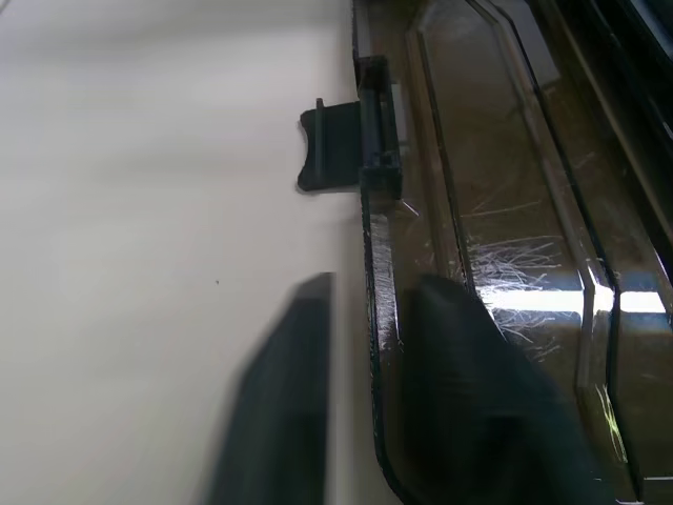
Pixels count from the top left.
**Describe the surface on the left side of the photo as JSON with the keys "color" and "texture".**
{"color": "off-white", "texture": "smooth"}

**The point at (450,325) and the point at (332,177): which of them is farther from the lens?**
point at (332,177)

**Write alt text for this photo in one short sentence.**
A dark gripper reaches toward the edge of a scratched, transparent brownish lid with a black clip on a pale surface.

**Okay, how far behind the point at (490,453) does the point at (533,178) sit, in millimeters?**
50

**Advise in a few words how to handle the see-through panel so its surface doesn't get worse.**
Hold it by the edges, avoid scraping.

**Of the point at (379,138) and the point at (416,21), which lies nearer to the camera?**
point at (379,138)

